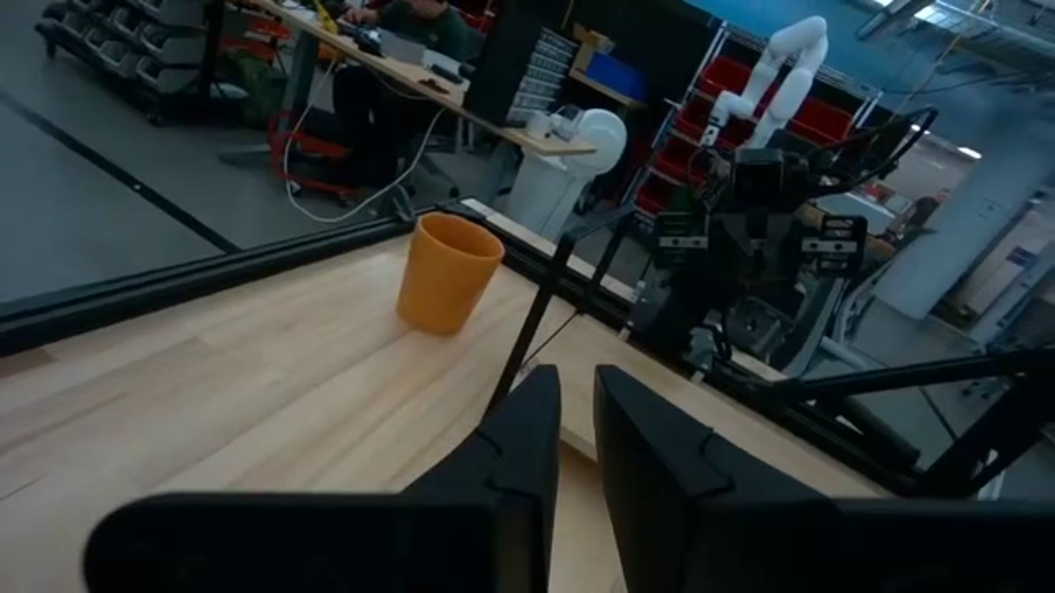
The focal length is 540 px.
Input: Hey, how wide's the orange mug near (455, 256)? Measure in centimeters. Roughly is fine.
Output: 8 cm.
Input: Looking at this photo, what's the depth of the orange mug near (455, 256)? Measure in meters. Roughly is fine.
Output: 0.48 m.
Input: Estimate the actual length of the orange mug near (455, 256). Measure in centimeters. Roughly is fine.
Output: 12 cm.
